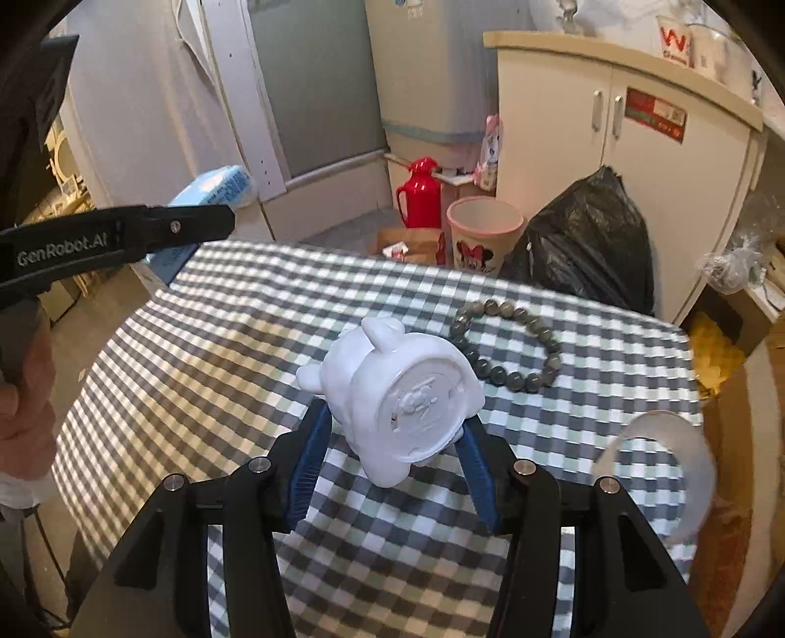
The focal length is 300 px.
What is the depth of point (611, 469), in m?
0.132
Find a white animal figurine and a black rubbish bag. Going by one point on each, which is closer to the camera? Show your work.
White animal figurine: pixel (402, 395), depth ~ 9.0 cm
Black rubbish bag: pixel (587, 247), depth ~ 54.8 cm
Comparison: 9.0 < 54.8
Closer: white animal figurine
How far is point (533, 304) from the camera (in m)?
0.223
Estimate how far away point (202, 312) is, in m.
0.273
